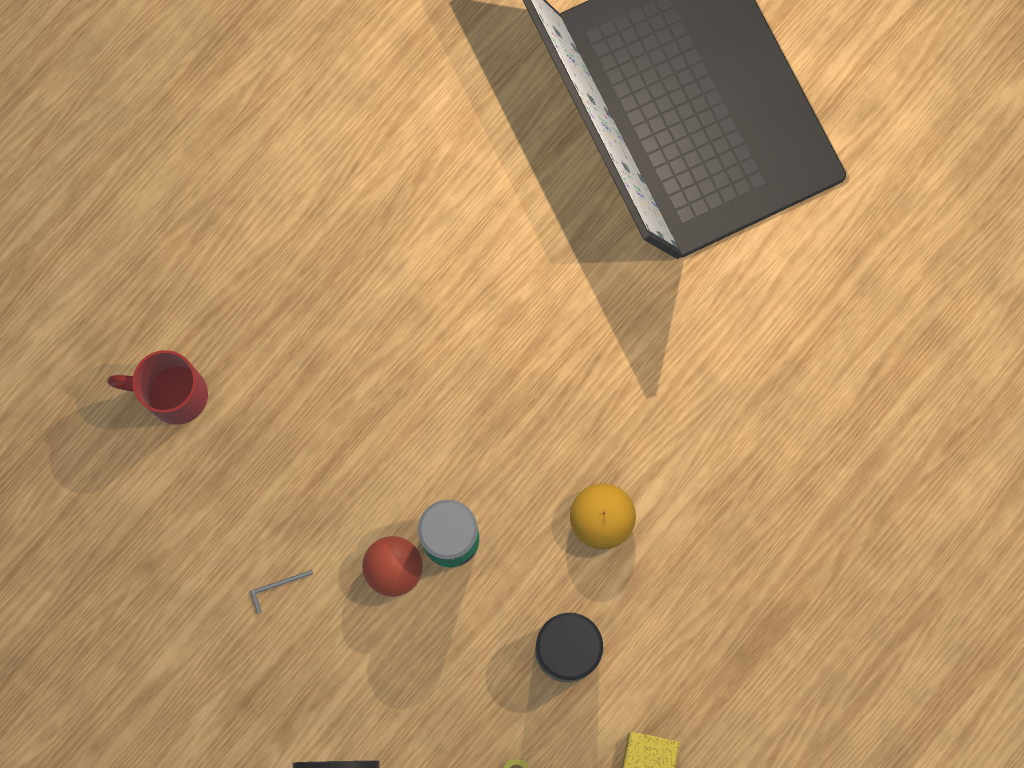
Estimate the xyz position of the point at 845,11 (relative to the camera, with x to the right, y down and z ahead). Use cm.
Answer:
(40.6, -45.3, 243.5)

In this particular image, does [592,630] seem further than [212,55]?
No

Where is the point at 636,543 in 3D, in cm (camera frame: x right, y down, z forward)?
(14.5, 18.5, 232.5)

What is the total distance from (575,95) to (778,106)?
12.63 inches

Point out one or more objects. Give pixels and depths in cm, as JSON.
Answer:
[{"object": "can", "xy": [568, 647], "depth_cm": 219.6}, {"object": "hex key", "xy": [275, 585], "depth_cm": 231.3}]

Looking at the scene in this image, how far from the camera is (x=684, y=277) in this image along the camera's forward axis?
7.806 ft

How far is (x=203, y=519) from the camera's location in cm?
233.1

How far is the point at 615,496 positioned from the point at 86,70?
2.708 ft

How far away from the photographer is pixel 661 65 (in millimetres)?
2411

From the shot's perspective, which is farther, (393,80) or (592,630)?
(393,80)

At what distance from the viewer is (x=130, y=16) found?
2.436m

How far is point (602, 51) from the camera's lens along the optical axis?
2414mm

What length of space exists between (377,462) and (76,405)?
361 mm

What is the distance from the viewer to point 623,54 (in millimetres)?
2413

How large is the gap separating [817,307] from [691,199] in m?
0.197

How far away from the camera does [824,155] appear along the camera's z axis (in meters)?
2.392

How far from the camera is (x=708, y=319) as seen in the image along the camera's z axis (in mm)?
2370

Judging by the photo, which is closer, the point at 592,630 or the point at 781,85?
the point at 592,630
